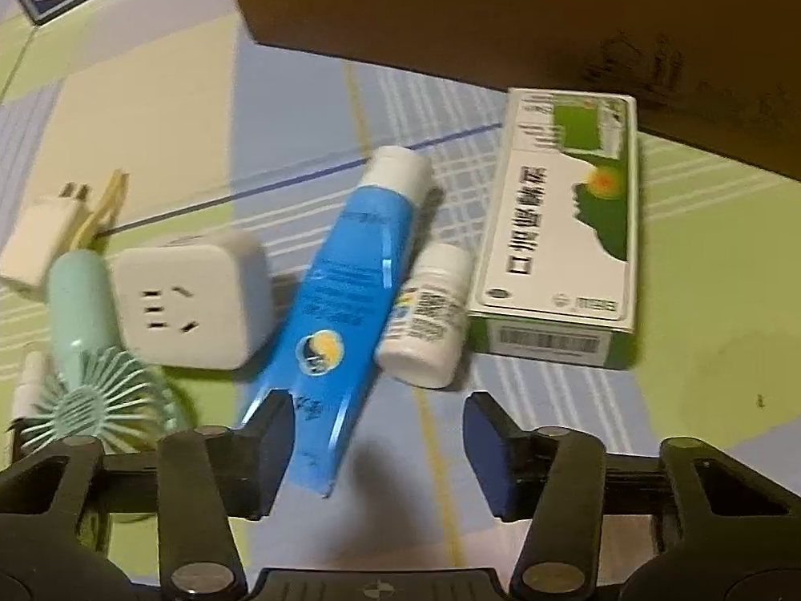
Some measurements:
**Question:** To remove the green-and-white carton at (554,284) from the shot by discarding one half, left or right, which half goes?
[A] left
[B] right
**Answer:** B

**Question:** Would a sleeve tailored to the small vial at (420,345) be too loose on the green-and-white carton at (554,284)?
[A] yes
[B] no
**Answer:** B

